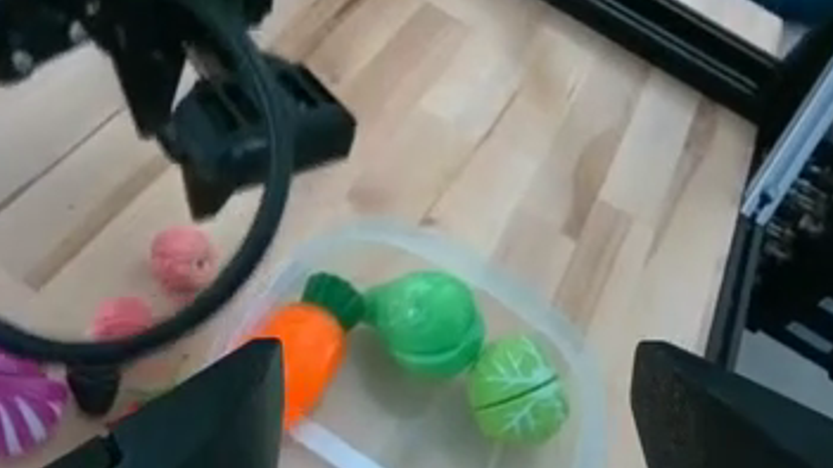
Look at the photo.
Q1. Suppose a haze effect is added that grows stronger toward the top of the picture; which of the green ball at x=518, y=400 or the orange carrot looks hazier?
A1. the orange carrot

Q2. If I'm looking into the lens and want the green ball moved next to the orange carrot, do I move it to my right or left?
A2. right

